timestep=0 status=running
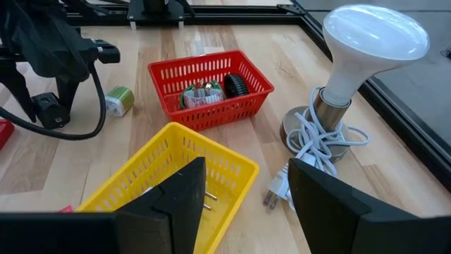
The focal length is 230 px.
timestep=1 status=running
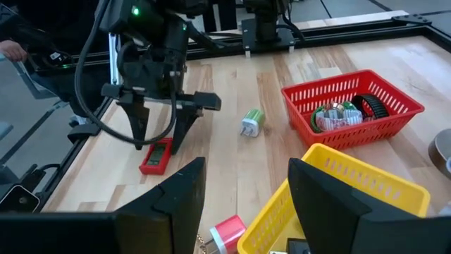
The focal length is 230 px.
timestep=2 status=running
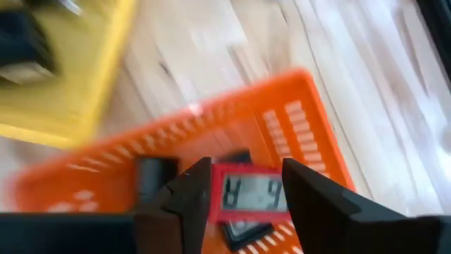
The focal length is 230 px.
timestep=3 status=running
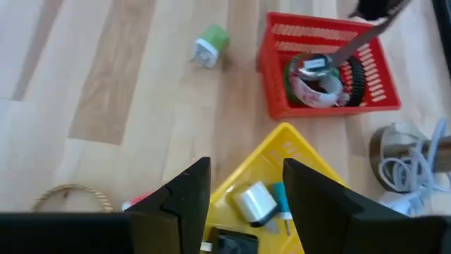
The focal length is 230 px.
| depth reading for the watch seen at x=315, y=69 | 25.4 centimeters |
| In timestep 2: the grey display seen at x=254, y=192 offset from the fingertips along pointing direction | 2.7 centimeters |
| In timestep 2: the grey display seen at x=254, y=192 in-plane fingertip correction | right: 0.8 centimeters, then down: 3.3 centimeters |
